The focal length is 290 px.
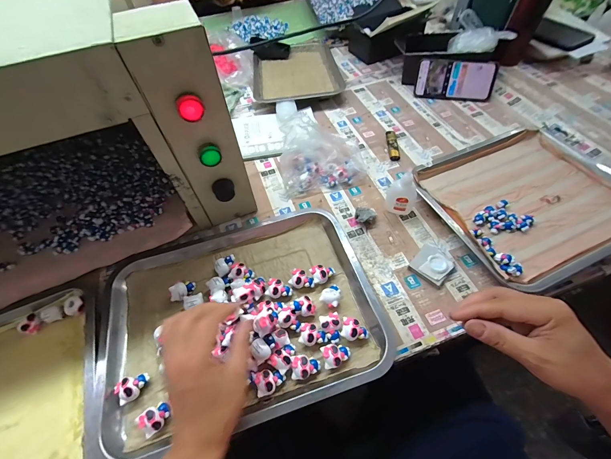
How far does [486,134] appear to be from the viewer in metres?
0.57

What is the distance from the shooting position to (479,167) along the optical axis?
0.52 meters

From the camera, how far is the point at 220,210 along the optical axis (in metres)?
0.47

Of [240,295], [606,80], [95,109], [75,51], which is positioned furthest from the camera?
[606,80]

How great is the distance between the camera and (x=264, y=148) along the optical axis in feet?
1.91

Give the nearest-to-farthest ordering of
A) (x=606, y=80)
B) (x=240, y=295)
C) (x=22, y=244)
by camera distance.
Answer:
(x=240, y=295)
(x=22, y=244)
(x=606, y=80)

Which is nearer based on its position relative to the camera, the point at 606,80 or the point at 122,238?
the point at 122,238

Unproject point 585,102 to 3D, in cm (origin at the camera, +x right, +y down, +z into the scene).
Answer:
(51.9, -23.6, 52.9)

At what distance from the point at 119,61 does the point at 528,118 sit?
0.68 m

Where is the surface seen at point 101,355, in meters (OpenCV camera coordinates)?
(-0.251, 0.155, 0.352)

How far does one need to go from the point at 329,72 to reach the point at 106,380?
2.441 ft

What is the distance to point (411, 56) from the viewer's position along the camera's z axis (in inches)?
24.88

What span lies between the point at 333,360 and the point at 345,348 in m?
0.03

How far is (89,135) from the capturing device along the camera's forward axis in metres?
0.54

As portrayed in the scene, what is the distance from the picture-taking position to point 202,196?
431 mm

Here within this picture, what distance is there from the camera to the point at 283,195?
518mm

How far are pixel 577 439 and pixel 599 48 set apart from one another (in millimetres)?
691

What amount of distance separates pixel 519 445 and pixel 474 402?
0.07 m

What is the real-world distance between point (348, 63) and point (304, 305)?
669 millimetres

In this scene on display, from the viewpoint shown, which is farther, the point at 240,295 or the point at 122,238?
the point at 122,238

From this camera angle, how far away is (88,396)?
32.7 cm

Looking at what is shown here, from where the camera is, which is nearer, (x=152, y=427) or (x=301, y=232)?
(x=152, y=427)

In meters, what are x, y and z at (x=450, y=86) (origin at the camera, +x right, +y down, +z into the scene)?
(0.314, -0.311, 0.621)
